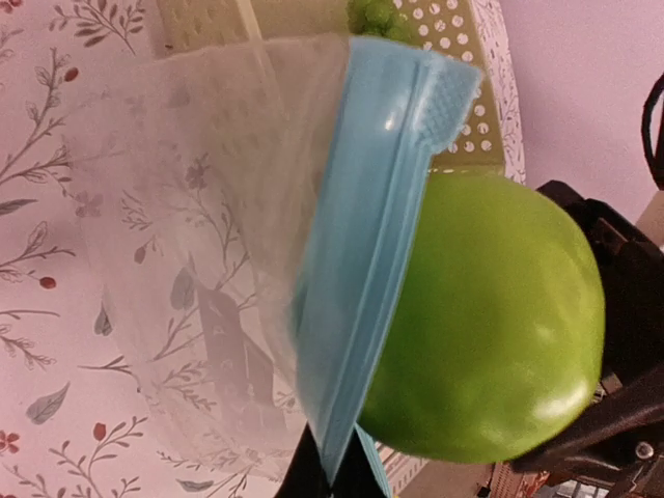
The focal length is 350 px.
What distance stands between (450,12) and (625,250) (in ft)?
0.72

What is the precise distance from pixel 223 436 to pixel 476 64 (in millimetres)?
327

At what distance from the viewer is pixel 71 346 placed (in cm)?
13.6

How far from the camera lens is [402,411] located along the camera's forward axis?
6.7 centimetres

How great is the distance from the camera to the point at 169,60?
0.16 metres

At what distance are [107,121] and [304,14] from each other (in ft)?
0.50

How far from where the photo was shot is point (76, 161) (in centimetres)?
13.3

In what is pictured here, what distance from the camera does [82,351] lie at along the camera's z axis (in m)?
0.14

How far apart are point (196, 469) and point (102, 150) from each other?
7.68 inches

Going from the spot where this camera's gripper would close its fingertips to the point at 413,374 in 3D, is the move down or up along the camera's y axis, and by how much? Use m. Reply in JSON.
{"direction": "up", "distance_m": 0.026}

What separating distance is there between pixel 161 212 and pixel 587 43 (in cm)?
69.0

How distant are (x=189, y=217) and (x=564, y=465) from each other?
0.620ft

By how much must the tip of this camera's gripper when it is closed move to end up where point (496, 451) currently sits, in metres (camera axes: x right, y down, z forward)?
(0.034, -0.010, -0.036)

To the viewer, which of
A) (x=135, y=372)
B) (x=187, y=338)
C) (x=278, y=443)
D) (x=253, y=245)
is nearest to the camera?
(x=135, y=372)

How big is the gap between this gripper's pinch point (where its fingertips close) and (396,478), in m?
0.35

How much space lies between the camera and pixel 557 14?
0.45m

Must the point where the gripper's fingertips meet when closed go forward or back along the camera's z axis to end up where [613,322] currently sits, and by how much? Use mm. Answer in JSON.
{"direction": "forward", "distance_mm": 17}

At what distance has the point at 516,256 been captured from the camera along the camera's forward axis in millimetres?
63

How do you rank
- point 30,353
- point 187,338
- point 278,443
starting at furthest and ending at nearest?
point 278,443 → point 187,338 → point 30,353

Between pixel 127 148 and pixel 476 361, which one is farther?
pixel 127 148

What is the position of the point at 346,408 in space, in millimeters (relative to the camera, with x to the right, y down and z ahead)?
(4, 34, 68)

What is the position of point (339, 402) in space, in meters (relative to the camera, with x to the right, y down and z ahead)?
(0.002, 0.032, 0.068)

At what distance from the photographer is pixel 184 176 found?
0.17 m

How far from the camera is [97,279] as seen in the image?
0.476 feet

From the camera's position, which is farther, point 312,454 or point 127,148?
point 127,148

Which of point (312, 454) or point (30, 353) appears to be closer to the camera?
point (312, 454)

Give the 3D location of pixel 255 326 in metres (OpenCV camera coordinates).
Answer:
(-0.045, 0.050, 0.210)
